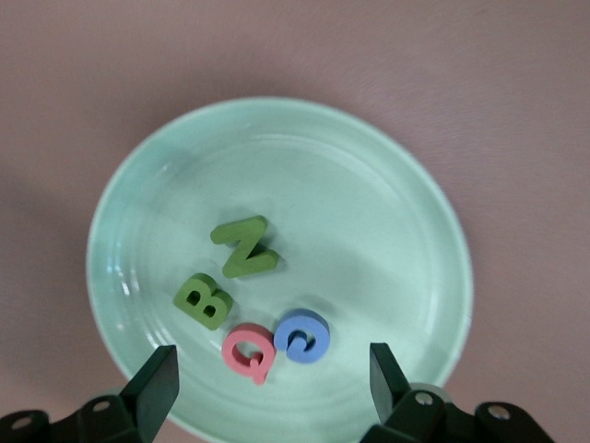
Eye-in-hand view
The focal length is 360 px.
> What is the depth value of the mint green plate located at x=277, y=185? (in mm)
187 mm
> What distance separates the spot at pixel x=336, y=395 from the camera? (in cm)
21.0 cm
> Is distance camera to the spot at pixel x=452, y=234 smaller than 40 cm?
yes
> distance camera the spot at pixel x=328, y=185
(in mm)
184 mm
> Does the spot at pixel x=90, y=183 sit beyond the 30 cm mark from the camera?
no
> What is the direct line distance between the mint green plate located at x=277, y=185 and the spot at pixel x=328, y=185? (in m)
0.027 m
